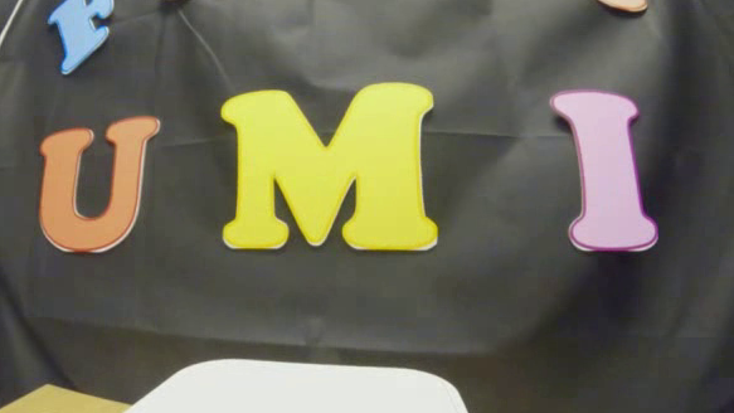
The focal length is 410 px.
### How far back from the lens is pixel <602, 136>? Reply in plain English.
Maybe 57.6cm.

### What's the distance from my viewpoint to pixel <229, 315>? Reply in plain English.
It's roughly 63.7cm from the lens.

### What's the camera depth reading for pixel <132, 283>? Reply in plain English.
Close to 65.0cm.

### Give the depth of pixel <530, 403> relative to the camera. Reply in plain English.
Roughly 56.6cm from the viewpoint.

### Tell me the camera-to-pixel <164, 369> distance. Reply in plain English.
About 63.3cm from the camera.

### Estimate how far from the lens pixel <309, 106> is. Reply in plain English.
It's 66.5cm away.

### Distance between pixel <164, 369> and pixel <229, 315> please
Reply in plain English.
About 20.1cm.

